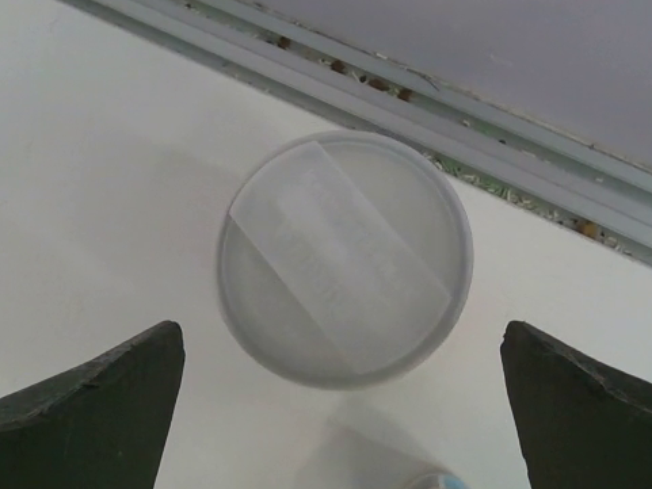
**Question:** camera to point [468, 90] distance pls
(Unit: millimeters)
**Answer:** ~300 millimeters

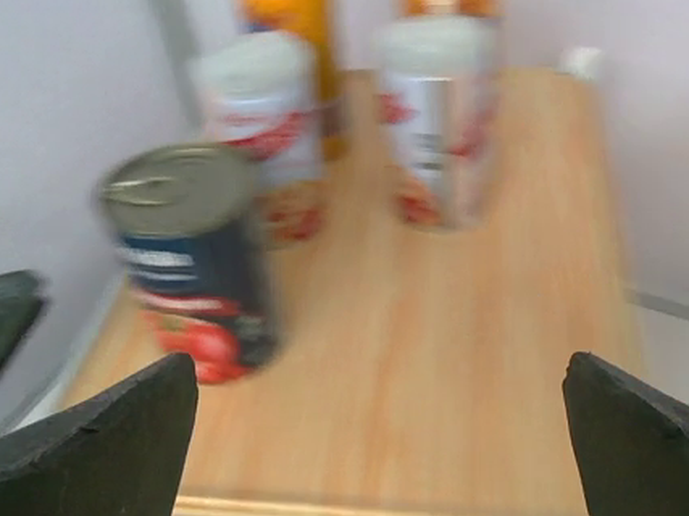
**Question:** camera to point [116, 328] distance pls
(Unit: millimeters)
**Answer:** ~376 millimeters

